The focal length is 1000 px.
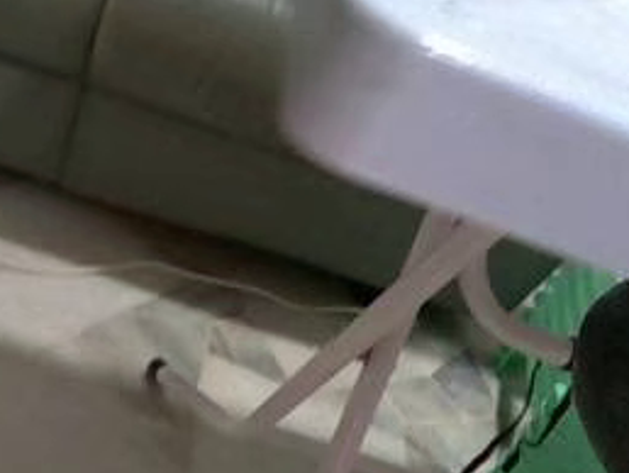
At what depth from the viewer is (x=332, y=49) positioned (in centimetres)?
27.6

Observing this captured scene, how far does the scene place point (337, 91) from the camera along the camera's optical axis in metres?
0.273

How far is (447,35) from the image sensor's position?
270 mm

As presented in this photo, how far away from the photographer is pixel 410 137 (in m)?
0.266

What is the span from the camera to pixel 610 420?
0.326ft

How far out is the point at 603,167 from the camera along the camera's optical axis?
276mm

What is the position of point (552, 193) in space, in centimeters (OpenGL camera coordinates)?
(6.5, 1.2, -27.8)

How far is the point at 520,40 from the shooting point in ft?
1.013

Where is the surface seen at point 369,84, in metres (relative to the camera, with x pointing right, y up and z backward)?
(0.014, 0.041, -0.266)

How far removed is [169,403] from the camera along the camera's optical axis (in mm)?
1148

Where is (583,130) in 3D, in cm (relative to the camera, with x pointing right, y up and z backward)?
(7.2, 2.9, -27.2)

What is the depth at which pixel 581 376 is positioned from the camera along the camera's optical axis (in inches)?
4.11
